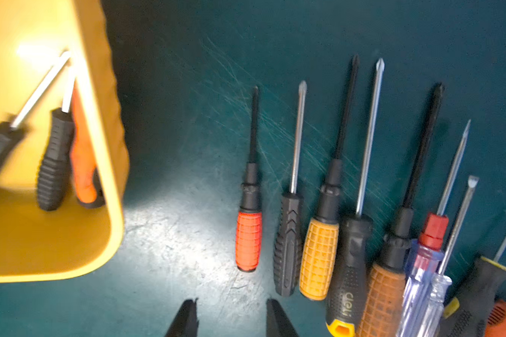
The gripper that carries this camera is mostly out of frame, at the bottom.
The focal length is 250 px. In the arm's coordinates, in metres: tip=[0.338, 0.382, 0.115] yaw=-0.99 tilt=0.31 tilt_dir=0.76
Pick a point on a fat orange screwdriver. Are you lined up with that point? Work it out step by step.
Fat orange screwdriver: pixel (249, 226)
Where the gripper would land: (232, 229)
Gap right in the picture ~ 0.012 m
Gap up in the picture ~ 0.007 m
Picture right, in the arm's axes = (cos(yaw), sin(yaw)) = (cos(-0.99), sin(-0.99)) = (0.549, -0.836)
Picture up, in the arm's axes = (-sin(yaw), cos(yaw)) = (0.836, 0.549)
Move = gap right * picture right + gap up * picture up = 0.012 * (0.549, -0.836) + 0.007 * (0.836, 0.549) = (0.012, -0.006) m
New position = tip + move = (0.338, 0.382) + (0.012, -0.006) = (0.350, 0.376) m
Length of the move = sqrt(0.012**2 + (-0.006)**2) = 0.013 m
Lined up (within 0.02 m)? 0.013 < 0.02, so yes
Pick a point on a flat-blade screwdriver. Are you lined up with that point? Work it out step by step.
Flat-blade screwdriver: pixel (287, 250)
Where the gripper would land: (232, 229)
Gap right in the picture ~ 0.040 m
Gap up in the picture ~ -0.011 m
Picture right, in the arm's axes = (cos(yaw), sin(yaw)) = (cos(-0.99), sin(-0.99)) = (0.549, -0.836)
Picture up, in the arm's axes = (-sin(yaw), cos(yaw)) = (0.836, 0.549)
Move = gap right * picture right + gap up * picture up = 0.040 * (0.549, -0.836) + (-0.011) * (0.836, 0.549) = (0.013, -0.039) m
New position = tip + move = (0.338, 0.382) + (0.013, -0.039) = (0.351, 0.343) m
Length of the move = sqrt(0.013**2 + (-0.039)**2) = 0.041 m
Lined up (within 0.02 m)? 0.041 >= 0.02, so no
